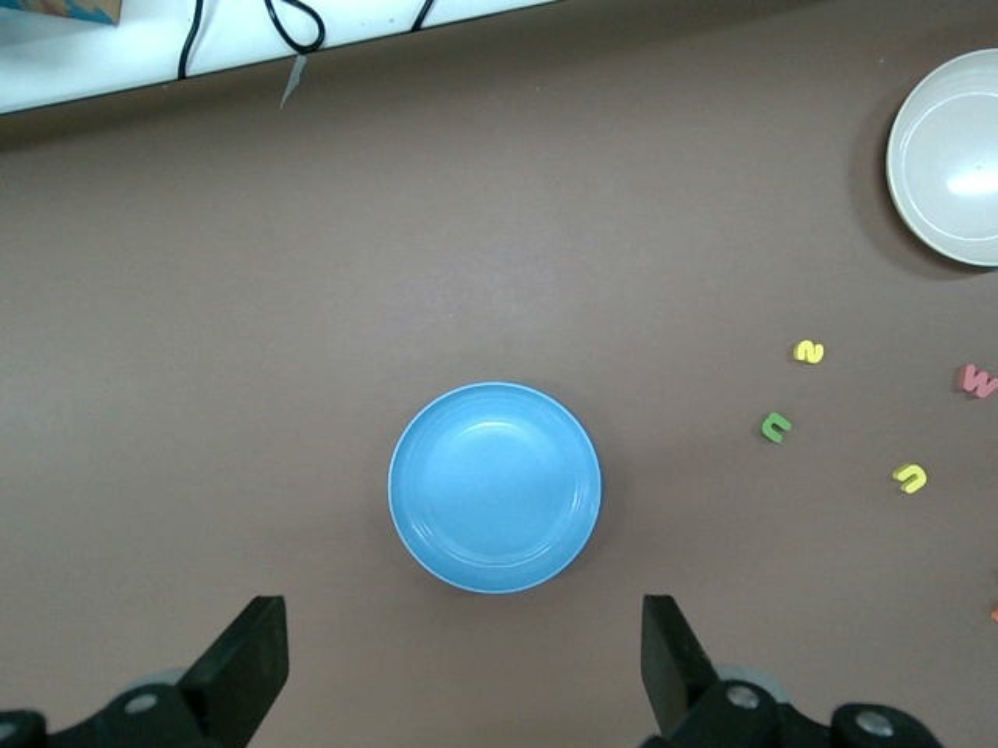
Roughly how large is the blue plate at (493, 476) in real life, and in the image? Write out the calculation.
Physical size: about 19.7 cm
Edge pixels: (494, 382), (494, 592)
Apparent size = 592 - 382 = 210 px
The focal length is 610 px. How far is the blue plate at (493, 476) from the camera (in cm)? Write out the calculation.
Depth = focal length * physical size / apparent size = 610 * 19.7 / 210 = 57.2 cm
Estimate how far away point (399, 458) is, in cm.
56.3
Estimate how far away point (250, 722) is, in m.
0.130
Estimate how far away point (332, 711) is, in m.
0.586
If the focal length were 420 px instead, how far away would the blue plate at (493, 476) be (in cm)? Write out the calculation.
Depth = focal length * physical size / apparent size = 420 * 19.7 / 210 = 39.4 cm
